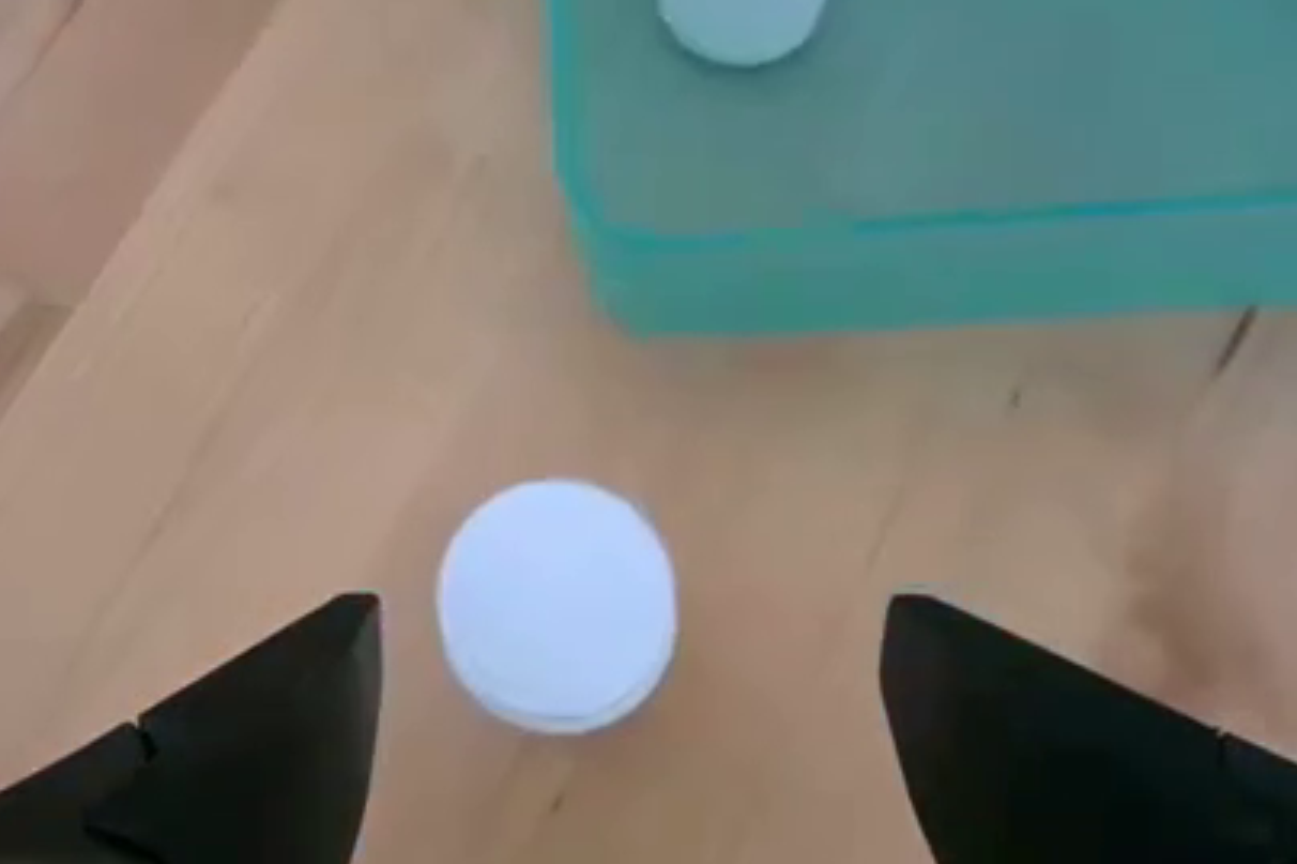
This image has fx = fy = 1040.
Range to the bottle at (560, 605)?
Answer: 5.7in
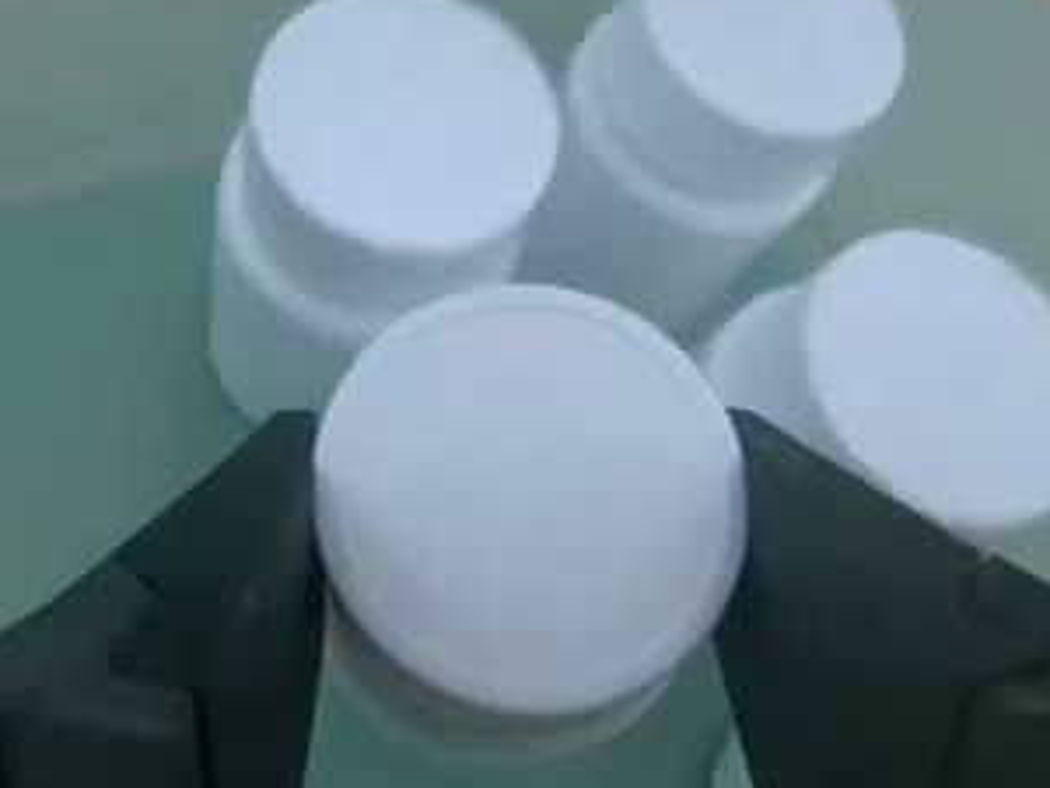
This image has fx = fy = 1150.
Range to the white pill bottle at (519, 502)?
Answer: 3.7in
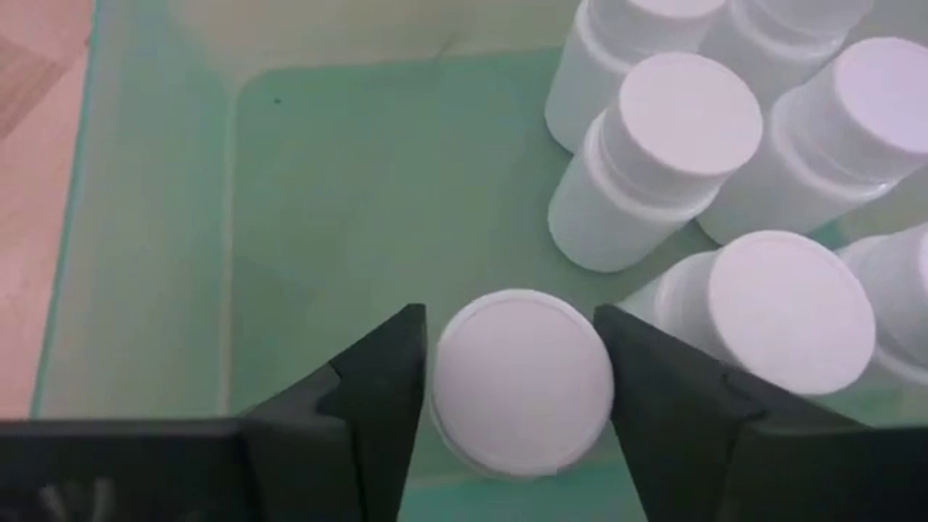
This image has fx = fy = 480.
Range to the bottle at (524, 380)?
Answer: 3.6in
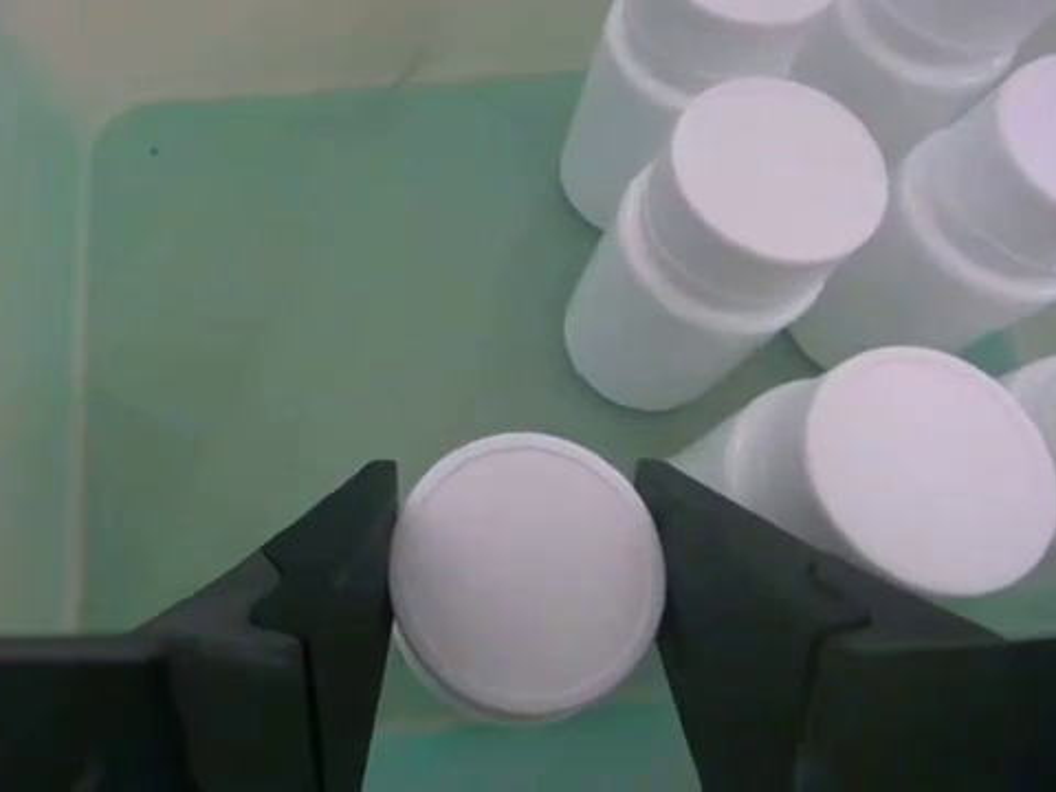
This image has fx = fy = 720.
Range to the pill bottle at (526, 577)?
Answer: 3.6in
